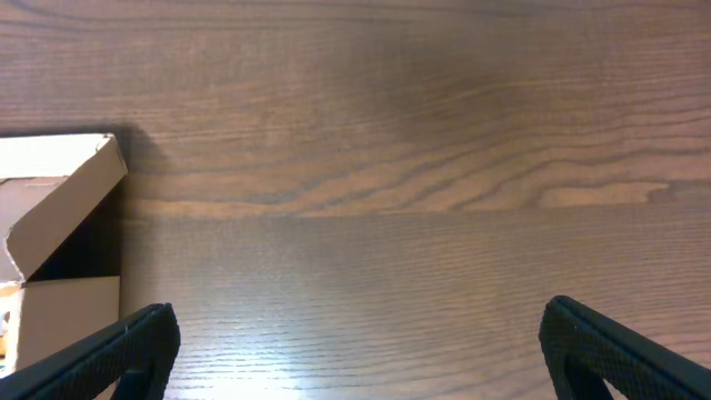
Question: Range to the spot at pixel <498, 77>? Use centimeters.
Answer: 35.0 cm

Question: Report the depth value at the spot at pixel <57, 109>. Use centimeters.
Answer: 35.5 cm

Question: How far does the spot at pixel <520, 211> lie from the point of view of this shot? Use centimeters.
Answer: 33.1 cm

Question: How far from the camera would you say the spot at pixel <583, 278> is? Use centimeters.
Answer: 32.2 cm

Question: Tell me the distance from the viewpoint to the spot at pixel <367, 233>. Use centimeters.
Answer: 33.2 cm

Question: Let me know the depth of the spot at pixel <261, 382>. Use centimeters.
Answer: 31.5 cm

